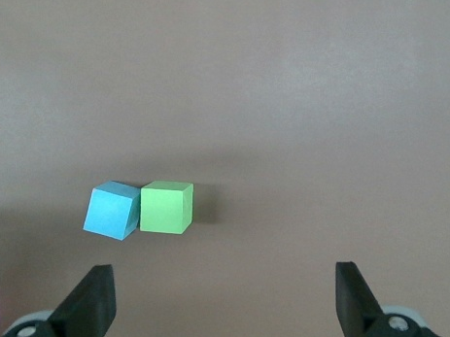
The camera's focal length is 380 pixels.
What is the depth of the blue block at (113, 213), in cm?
55.0
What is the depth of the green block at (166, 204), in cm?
53.6
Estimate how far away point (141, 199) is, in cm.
51.8
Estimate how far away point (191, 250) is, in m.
0.580
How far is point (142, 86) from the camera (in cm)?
57.2
